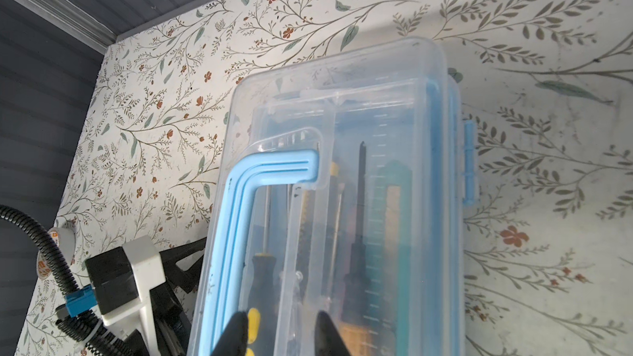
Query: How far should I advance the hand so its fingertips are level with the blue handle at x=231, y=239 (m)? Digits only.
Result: 0.056
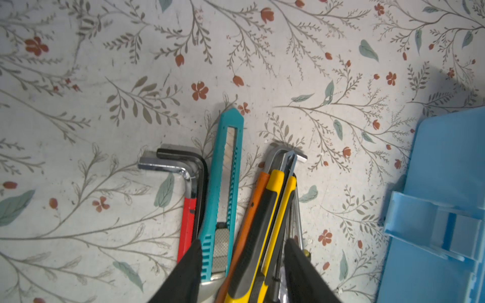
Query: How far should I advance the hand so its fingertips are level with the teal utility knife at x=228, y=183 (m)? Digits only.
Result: 0.074
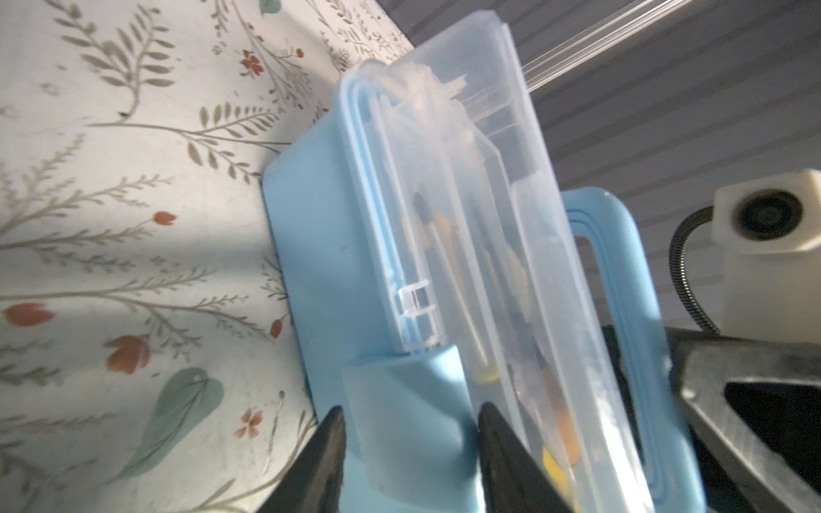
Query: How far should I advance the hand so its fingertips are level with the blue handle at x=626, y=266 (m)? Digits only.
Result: 0.025
